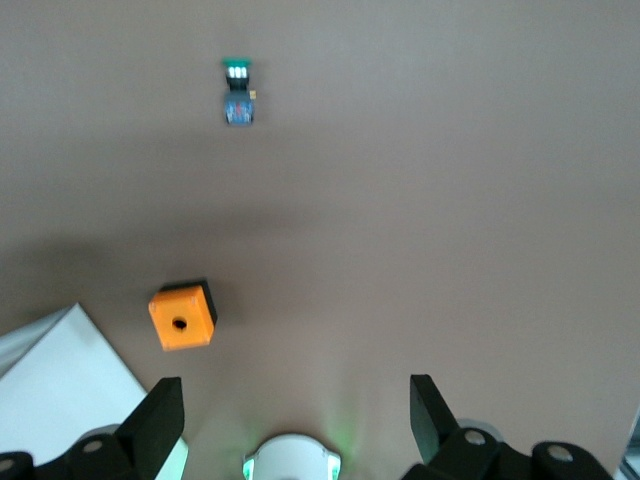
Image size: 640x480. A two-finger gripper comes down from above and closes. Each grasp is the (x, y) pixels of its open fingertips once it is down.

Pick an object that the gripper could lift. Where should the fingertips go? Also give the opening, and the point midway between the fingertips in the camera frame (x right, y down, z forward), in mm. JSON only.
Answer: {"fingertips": [[219, 91], [260, 91]], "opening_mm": 54, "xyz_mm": [-108, -197, 506]}

